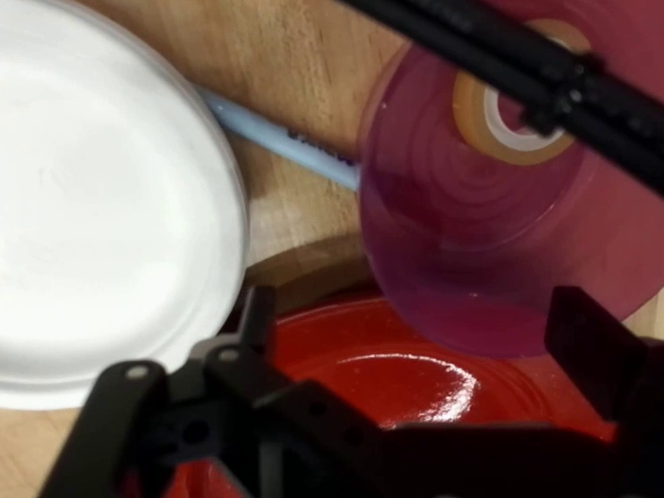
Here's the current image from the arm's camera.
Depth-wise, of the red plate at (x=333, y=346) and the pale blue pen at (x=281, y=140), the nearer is the pale blue pen.
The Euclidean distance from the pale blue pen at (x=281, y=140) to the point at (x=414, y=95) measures 4.8 cm.
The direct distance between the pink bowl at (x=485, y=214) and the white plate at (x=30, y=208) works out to 16.9 cm.
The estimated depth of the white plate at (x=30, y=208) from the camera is 17.8 cm.
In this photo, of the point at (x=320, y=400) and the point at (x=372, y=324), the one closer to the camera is the point at (x=320, y=400).
